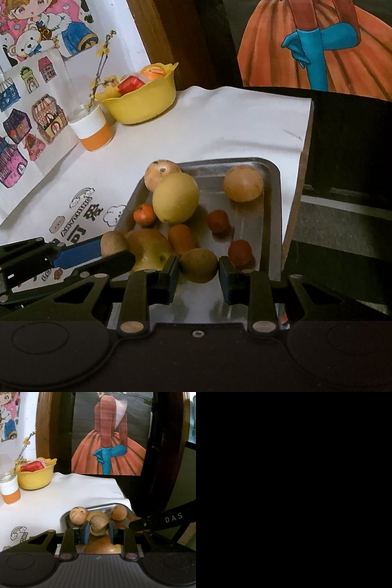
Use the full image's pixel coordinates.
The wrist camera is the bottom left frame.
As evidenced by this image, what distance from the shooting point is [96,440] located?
0.754 m

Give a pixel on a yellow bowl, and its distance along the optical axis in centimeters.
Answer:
[36,481], 39.3 centimeters

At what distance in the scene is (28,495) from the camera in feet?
1.279

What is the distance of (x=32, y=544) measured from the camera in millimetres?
64

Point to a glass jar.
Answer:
(9, 490)

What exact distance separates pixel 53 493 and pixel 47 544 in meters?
0.380

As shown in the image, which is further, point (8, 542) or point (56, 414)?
point (56, 414)

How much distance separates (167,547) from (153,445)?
98.0cm

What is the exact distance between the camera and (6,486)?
0.289m

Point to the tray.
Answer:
(113, 505)

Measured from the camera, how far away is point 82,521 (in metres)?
0.271

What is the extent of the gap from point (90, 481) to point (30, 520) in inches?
13.31

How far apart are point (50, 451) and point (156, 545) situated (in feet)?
2.077

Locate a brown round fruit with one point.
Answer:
(98, 524)

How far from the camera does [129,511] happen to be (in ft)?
1.082

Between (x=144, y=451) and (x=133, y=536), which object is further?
(x=144, y=451)

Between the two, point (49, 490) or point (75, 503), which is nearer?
point (75, 503)

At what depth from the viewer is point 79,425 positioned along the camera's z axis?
26.67 inches

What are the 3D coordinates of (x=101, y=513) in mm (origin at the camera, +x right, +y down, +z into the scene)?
(5, 34, 164)

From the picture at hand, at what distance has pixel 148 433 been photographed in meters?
0.774

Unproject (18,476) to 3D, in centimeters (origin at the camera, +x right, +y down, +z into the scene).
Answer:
(-31.1, -5.7, 35.6)
